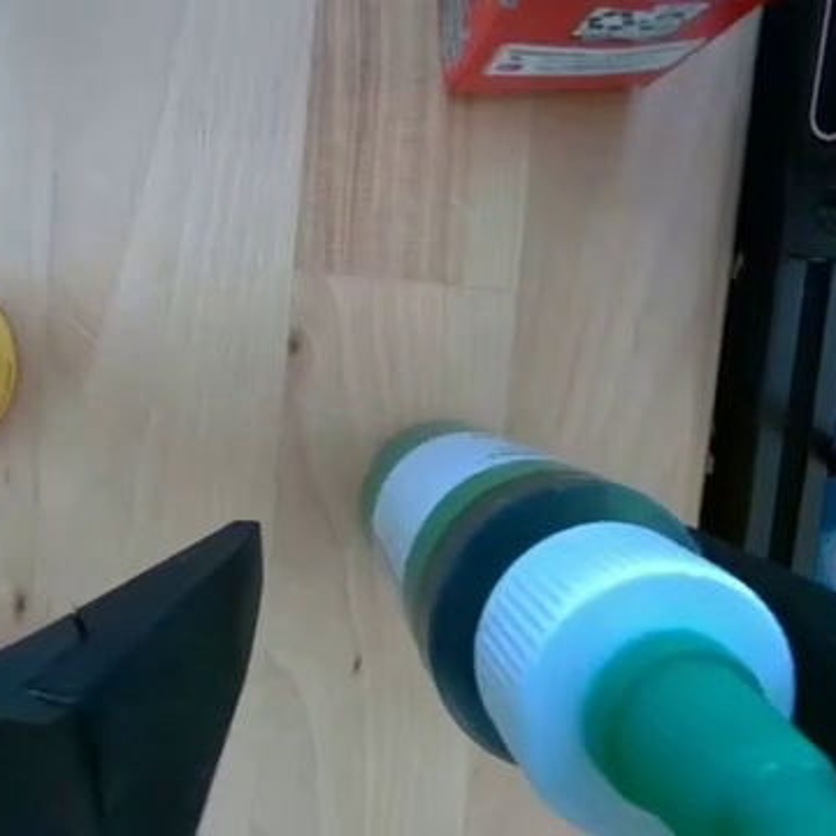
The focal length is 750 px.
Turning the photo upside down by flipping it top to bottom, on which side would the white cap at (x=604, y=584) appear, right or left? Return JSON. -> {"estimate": "right"}
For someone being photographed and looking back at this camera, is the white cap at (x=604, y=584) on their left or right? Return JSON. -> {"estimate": "left"}
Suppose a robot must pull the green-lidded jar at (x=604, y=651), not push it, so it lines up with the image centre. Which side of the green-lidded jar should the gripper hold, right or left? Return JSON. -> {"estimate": "left"}
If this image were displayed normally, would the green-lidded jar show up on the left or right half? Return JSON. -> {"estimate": "right"}
